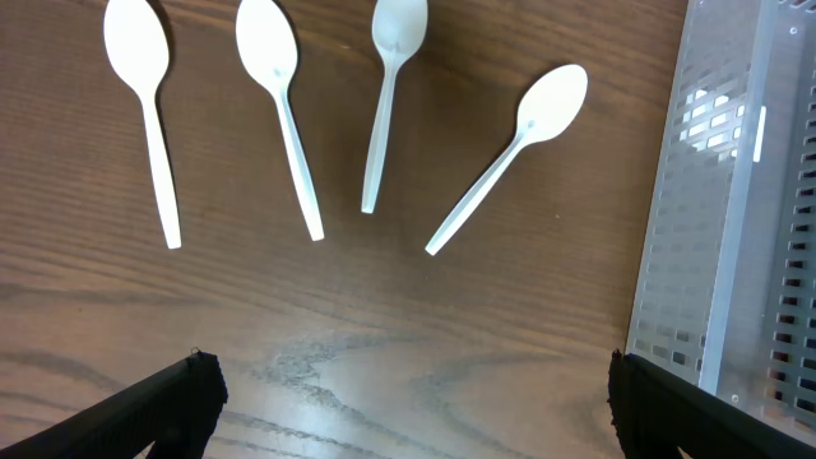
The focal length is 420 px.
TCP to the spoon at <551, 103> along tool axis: 234 millimeters
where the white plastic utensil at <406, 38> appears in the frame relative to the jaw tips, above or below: above
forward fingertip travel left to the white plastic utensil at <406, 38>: 248 millimeters
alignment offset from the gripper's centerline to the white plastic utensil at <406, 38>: left 4 millimeters, up 66 millimeters
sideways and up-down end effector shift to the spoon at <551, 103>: right 100 millimeters, up 24 millimeters
